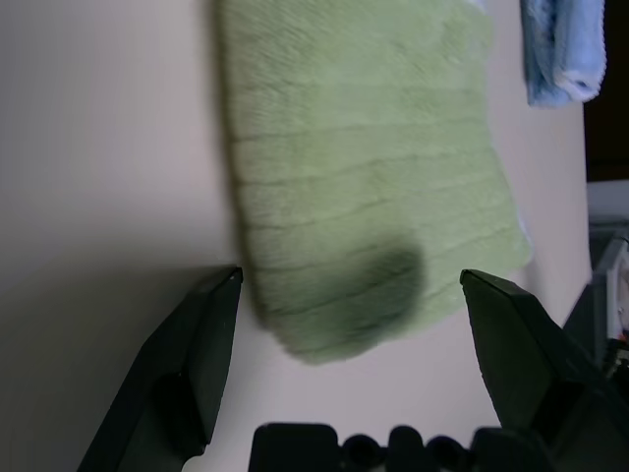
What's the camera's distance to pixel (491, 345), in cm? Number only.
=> 10.0
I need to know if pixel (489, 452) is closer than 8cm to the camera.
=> Yes
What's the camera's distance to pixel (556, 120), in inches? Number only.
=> 18.2
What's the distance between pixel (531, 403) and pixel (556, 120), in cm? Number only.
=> 48.6
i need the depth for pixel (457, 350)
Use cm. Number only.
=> 25.6
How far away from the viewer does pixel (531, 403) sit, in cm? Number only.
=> 8.0
